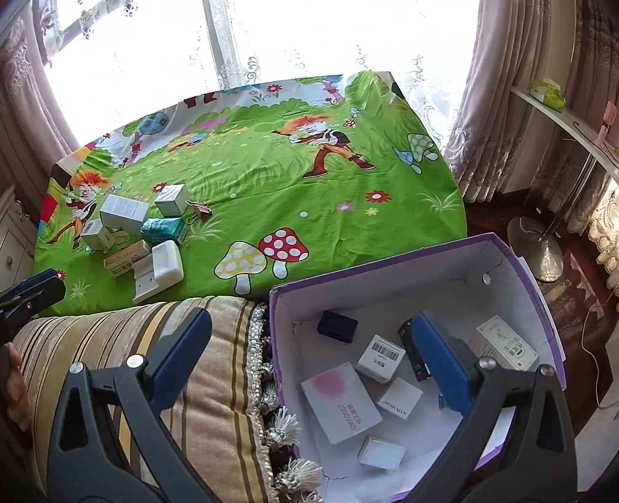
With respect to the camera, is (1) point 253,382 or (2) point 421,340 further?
(1) point 253,382

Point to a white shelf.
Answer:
(568, 121)

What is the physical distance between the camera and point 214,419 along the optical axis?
0.13 m

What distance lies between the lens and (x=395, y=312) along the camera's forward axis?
0.34 m

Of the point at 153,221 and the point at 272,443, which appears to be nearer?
the point at 272,443

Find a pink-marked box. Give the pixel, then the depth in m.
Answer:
(340, 401), 0.243 m

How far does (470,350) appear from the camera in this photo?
0.07 m

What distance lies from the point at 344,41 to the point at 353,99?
11.85 inches

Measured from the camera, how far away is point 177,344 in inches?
3.13

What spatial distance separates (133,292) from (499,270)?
0.50 m

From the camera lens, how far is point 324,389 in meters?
0.25

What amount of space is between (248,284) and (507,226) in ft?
4.37

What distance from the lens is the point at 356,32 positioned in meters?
0.53

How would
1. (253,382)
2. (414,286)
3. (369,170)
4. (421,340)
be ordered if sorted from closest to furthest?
(421,340), (253,382), (414,286), (369,170)

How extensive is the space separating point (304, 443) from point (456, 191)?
1.250 feet

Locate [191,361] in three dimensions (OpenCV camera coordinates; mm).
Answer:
(-48, 45, 85)

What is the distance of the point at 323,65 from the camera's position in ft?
2.00

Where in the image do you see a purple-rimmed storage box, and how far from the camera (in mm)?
(388, 265), 266 mm

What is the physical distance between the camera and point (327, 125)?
0.48 meters

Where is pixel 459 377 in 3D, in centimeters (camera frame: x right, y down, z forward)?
(4.9, 4.3, 6.3)
